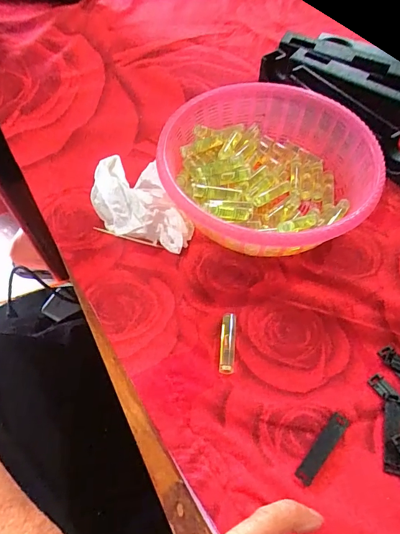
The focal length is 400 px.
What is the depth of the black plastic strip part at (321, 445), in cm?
24.1
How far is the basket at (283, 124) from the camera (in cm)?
32.7
